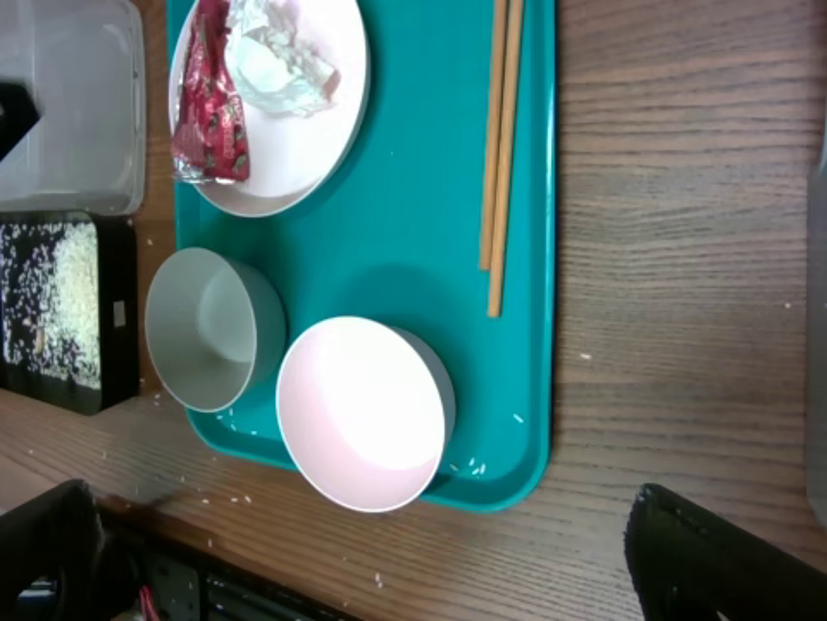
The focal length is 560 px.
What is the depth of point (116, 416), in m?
0.554
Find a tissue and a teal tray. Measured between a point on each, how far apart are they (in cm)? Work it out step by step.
Tissue: pixel (279, 75), depth ≈ 35.1 cm
Teal tray: pixel (367, 252), depth ≈ 38.0 cm
Difference across the image ≈ 12.2 cm
Depth difference = 38.0 - 35.1 = 2.9 cm
Straight-line distance = √(difference across the image² + depth difference²) = √(12.2² + 2.9²) = 12.5 cm
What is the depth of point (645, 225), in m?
0.291
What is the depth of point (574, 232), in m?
0.310
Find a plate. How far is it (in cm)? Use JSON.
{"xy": [298, 145], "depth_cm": 39.9}
